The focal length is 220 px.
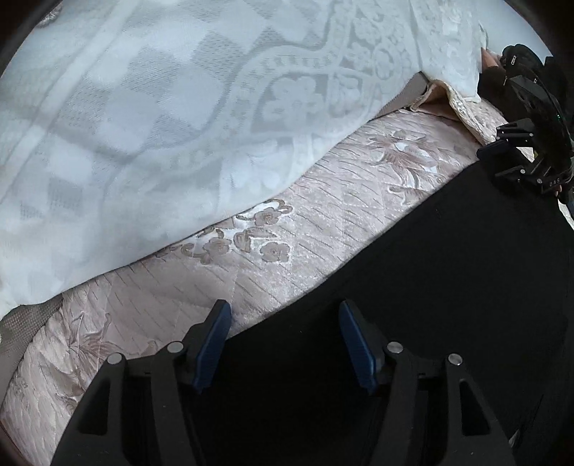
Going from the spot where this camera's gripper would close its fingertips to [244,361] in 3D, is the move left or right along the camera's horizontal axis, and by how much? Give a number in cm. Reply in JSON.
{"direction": "left", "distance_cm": 1.9}

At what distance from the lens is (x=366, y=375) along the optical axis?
0.220 ft

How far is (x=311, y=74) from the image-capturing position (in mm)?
116

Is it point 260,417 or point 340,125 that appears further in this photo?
point 340,125

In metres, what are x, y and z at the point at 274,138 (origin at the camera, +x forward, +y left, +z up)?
(0.133, 0.005, 0.071)

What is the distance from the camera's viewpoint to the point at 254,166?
136 mm

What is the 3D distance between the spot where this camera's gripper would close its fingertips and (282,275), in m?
0.02

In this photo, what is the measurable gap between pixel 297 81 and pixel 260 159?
0.06 m

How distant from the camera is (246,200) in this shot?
0.14m

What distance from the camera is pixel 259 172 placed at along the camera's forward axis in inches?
5.54

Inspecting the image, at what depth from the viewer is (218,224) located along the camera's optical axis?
0.14 metres

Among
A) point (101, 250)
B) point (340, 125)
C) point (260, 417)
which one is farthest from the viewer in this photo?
point (340, 125)

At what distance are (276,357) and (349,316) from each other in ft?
0.13

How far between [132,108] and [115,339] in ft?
0.45

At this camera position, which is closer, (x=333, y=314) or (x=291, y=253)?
(x=333, y=314)

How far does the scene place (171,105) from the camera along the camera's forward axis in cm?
8.4

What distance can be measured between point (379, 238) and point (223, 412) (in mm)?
135

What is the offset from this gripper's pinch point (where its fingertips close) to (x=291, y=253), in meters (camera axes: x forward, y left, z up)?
(0.000, -0.005, 0.031)

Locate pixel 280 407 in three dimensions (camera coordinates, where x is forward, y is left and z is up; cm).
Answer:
(8.6, 0.1, -7.7)

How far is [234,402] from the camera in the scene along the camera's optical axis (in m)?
0.09

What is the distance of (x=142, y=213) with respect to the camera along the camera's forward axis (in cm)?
10.9

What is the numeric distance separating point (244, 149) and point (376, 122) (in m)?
0.18

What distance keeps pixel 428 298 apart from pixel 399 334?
0.097 ft

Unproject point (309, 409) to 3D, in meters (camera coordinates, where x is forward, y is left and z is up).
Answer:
(0.084, -0.012, -0.078)

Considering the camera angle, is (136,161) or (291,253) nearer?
(136,161)

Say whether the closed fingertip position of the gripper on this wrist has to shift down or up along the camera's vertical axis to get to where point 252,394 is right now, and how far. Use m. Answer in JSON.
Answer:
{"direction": "down", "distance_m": 0.037}

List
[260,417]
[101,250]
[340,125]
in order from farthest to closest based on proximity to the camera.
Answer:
[340,125], [101,250], [260,417]
